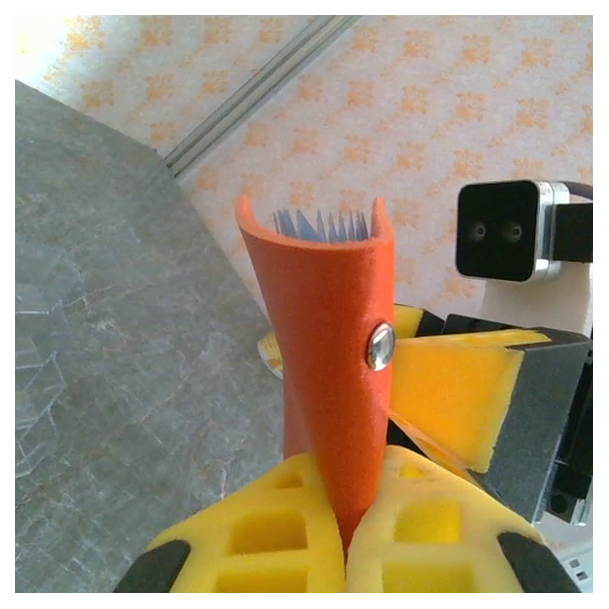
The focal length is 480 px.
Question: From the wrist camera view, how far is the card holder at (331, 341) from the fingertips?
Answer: 4.5 cm

